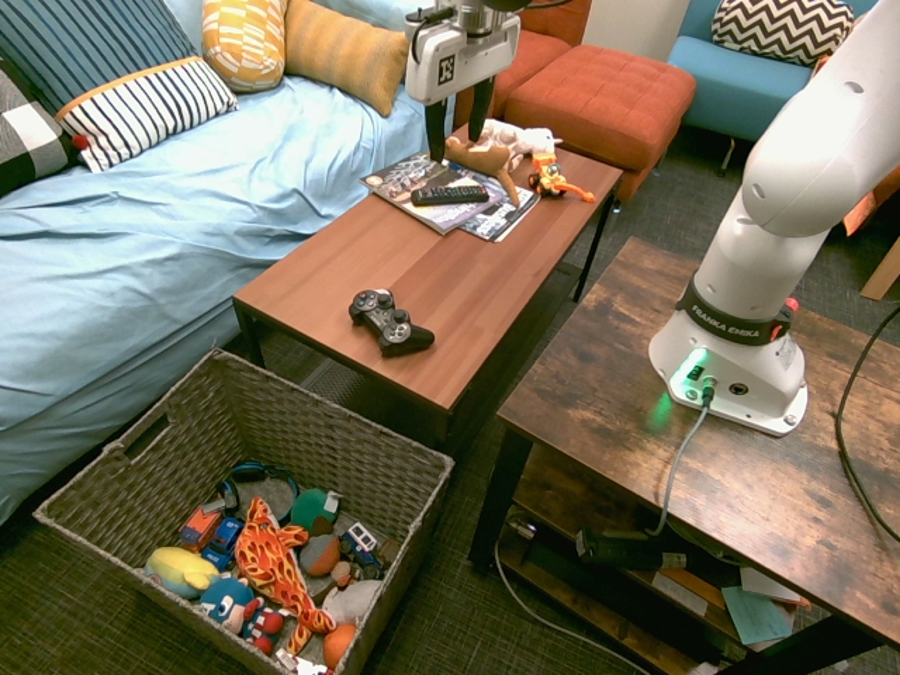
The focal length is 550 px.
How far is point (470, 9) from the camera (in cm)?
62.8
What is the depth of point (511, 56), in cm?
76.2
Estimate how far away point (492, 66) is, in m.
0.738
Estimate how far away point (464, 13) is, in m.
0.632
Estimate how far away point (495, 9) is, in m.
0.544
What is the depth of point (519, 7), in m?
0.532
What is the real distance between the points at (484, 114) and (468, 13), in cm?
17.3
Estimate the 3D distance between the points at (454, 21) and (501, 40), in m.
0.110
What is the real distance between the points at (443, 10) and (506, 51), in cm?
13.8
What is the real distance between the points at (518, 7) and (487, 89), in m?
0.238
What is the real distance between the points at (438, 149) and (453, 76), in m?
0.103
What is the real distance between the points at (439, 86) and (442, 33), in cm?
5.7
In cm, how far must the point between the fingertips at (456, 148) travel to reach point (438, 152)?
5.1
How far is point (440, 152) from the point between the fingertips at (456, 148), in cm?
5.3
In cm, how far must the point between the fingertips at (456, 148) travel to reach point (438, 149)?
5.3
